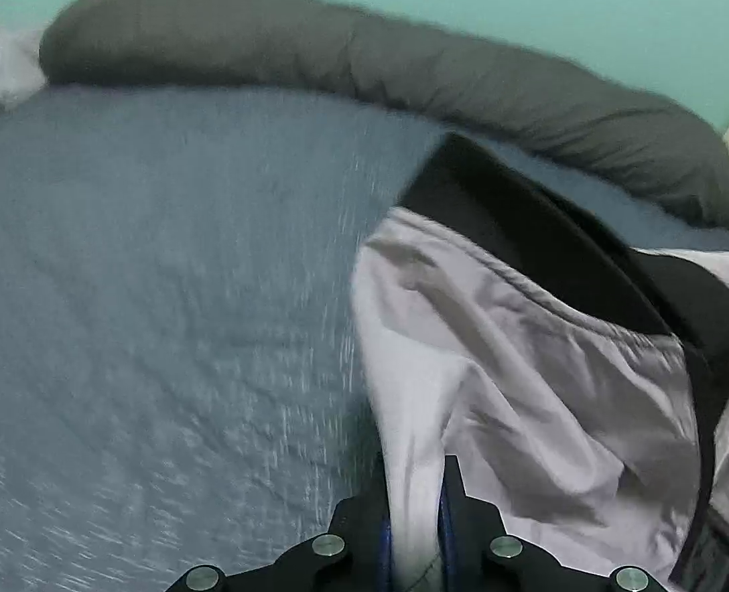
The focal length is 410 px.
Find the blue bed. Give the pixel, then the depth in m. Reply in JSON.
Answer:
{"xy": [112, 335], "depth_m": 0.292}

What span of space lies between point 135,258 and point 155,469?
0.215 metres

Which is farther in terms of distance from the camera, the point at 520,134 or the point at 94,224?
the point at 520,134

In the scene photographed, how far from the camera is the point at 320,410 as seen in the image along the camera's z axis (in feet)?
0.950

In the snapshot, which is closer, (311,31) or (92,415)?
(92,415)

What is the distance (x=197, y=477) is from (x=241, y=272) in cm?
19.4

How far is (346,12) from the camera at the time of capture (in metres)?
0.733

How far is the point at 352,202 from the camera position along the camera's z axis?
0.491 m

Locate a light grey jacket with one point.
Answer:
(547, 408)

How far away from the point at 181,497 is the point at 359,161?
0.480 m

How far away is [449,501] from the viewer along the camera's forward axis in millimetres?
90

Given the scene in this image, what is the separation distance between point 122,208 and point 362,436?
36.6 centimetres

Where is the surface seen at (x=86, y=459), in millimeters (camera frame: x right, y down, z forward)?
(-193, 100, 216)

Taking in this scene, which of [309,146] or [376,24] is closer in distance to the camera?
[309,146]

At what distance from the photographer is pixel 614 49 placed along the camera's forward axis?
85.4 cm

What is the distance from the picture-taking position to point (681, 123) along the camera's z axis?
779 millimetres

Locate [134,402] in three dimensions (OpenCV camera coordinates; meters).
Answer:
(-0.168, 0.070, 0.257)

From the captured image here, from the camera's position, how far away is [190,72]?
24.69 inches

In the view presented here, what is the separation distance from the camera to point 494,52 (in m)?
0.782
